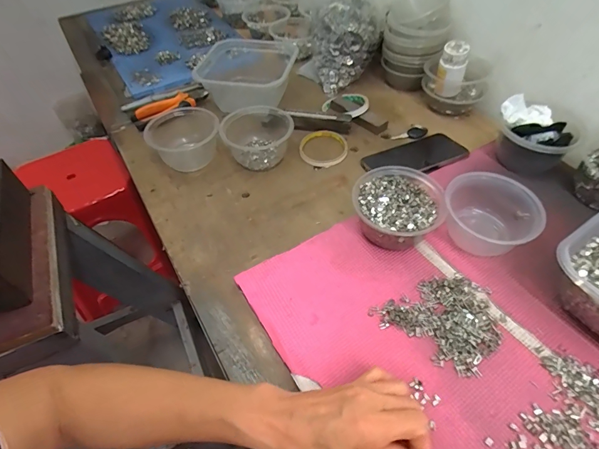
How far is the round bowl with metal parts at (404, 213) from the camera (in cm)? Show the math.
Edges: (353, 206), (446, 207)
Physical span ≈ 12.1 cm
Span in the image = sqrt((446 - 353)^2 + (207 - 206)^2) = 93 px
Focal length ≈ 370 px
Depth = focal length * physical span / span in the image = 370 * 12.1 / 93 = 48.1 cm
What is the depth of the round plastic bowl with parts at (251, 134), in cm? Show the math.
Edges: (218, 130), (293, 130)
Physical span ≈ 12.5 cm
Span in the image = 293 - 218 = 75 px
Depth = focal length * physical span / span in the image = 370 * 12.5 / 75 = 61.7 cm
